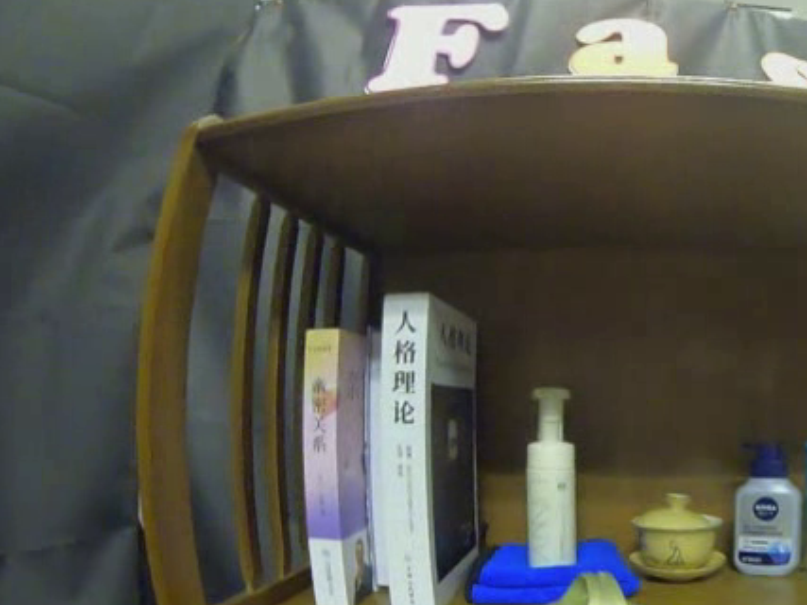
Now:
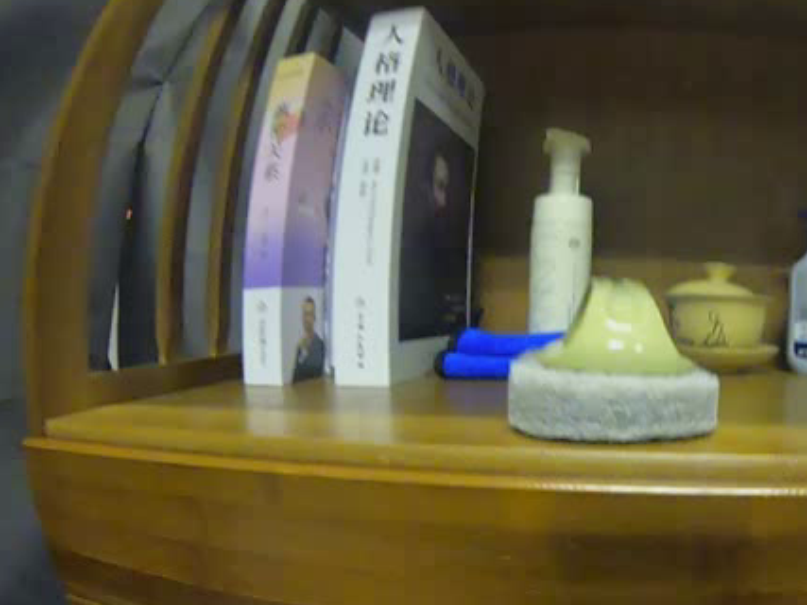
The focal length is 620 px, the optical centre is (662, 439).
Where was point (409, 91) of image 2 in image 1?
[426, 379]
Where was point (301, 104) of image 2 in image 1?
[334, 380]
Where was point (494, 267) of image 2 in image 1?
[493, 482]
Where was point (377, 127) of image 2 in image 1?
[405, 416]
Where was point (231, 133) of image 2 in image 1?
[271, 390]
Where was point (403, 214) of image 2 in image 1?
[431, 483]
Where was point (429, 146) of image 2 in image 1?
[443, 414]
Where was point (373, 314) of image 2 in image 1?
[418, 567]
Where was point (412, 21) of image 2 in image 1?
[421, 308]
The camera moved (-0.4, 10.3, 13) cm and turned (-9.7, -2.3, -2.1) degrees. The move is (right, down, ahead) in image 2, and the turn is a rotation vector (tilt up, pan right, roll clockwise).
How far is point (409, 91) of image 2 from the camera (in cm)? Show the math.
Same point in image 1: (426, 379)
Lens distortion: too large to triangulate
Depth ≈ 27.9 cm
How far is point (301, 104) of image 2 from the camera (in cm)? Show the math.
Same point in image 1: (334, 380)
Lens distortion: too large to triangulate
Depth ≈ 26.8 cm
